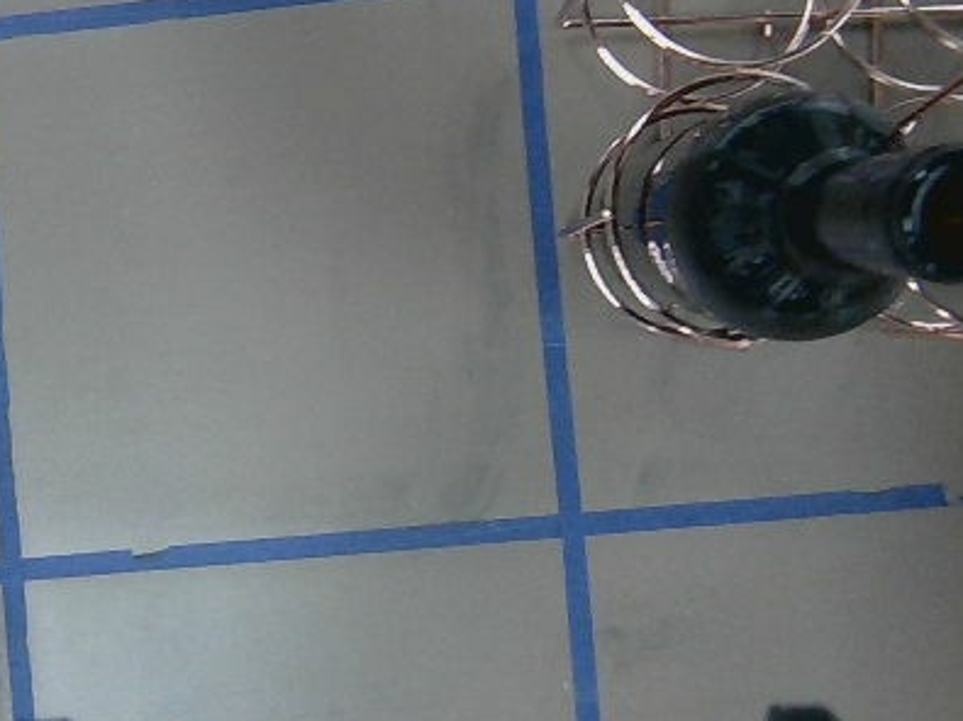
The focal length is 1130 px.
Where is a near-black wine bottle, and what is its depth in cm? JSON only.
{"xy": [803, 222], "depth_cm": 27.7}
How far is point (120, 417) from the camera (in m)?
0.493
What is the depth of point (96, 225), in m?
0.494
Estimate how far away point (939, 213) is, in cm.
22.2
